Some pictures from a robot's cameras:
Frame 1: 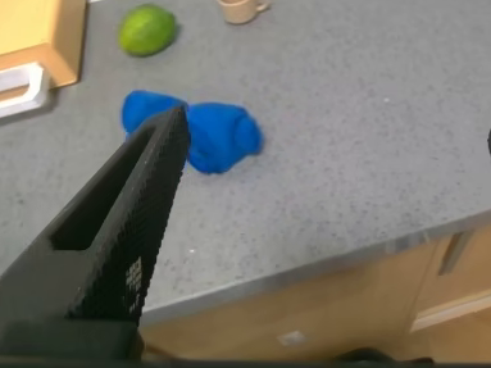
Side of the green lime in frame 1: left.
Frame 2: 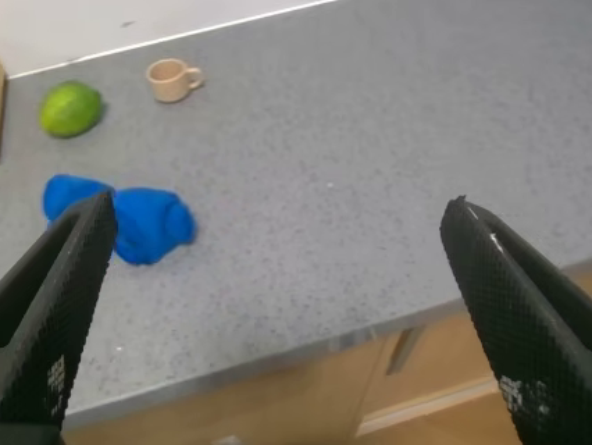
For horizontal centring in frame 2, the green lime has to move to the right.
